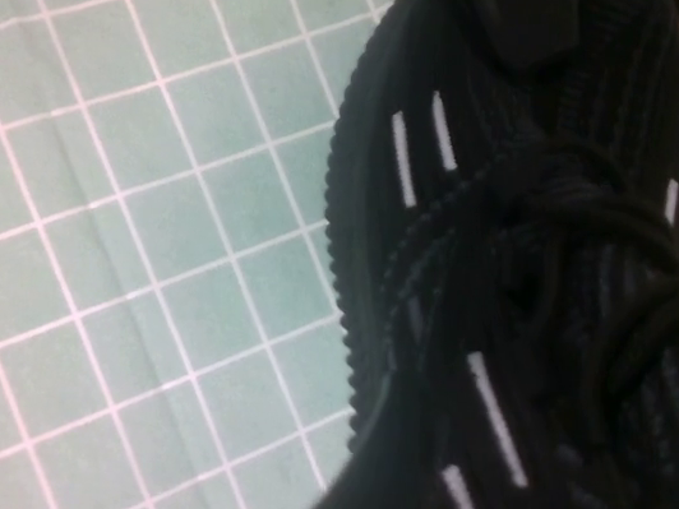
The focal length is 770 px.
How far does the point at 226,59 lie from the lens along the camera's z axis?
443 millimetres

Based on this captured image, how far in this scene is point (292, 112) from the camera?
44.8 centimetres

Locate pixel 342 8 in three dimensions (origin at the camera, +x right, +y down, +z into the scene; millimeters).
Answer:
(2, -141, 451)

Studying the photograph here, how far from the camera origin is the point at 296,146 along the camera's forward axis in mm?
447

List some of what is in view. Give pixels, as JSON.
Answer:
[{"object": "shoe", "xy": [557, 283]}]

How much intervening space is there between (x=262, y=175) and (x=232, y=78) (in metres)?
0.057

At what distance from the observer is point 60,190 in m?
0.415

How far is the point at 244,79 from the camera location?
1.459ft

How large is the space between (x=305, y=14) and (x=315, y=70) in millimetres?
32

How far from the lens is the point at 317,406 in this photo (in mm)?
433

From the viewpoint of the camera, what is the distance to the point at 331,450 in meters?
0.431

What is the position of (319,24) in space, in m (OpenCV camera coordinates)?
(-0.011, -0.130, 0.448)

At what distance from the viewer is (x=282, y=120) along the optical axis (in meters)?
0.447
